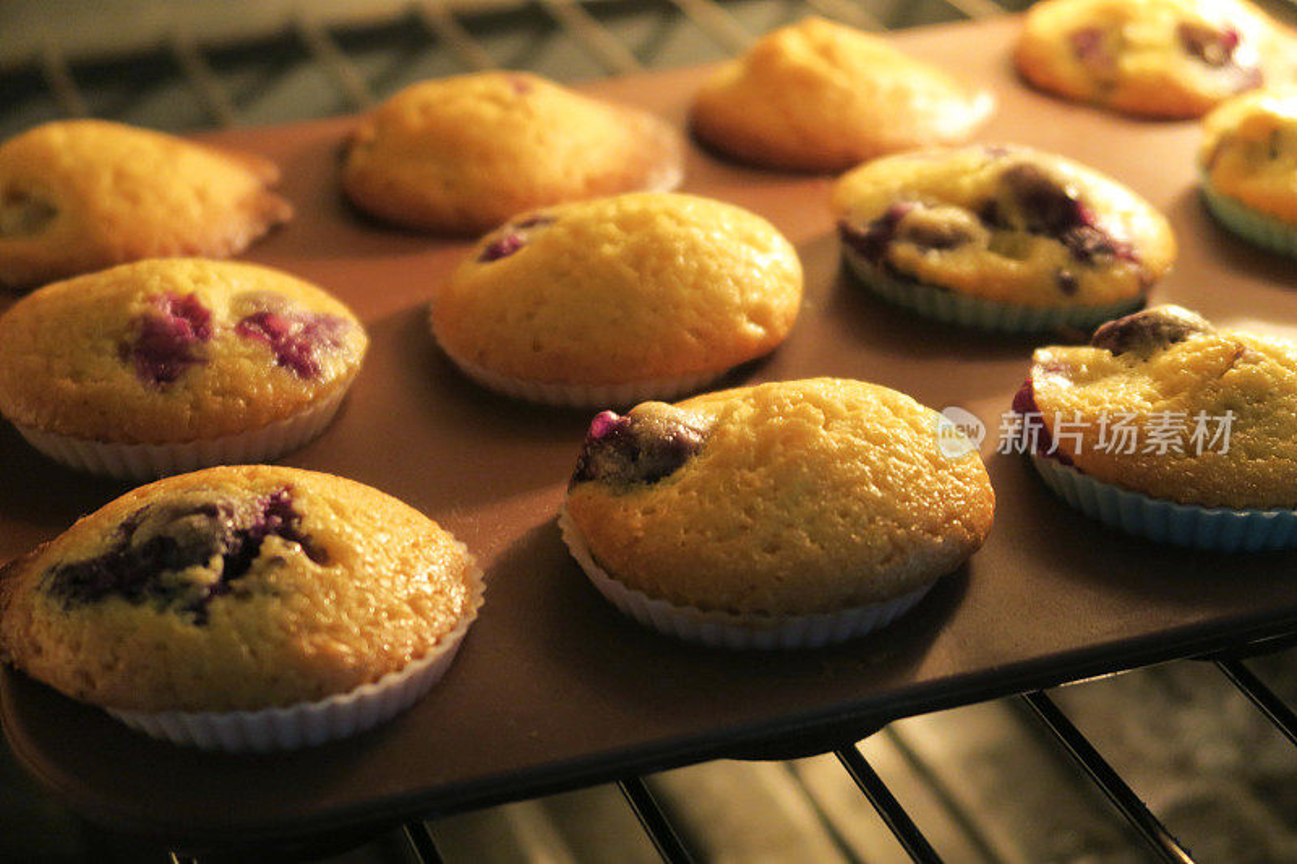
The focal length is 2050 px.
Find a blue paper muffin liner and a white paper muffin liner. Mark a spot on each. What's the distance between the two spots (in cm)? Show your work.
Blue paper muffin liner: pixel (980, 307), depth ≈ 44.1 cm
White paper muffin liner: pixel (310, 714), depth ≈ 33.6 cm
Gap across the image ≈ 14.6 cm
Depth gap = 44.1 − 33.6 = 10.5 cm
Total distance = √(gap across the image² + depth gap²) = √(14.6² + 10.5²) = 18.0 cm
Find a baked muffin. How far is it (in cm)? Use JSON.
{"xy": [774, 511], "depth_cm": 36.0}
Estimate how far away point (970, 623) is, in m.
0.36
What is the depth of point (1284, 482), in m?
0.37
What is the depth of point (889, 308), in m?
0.46
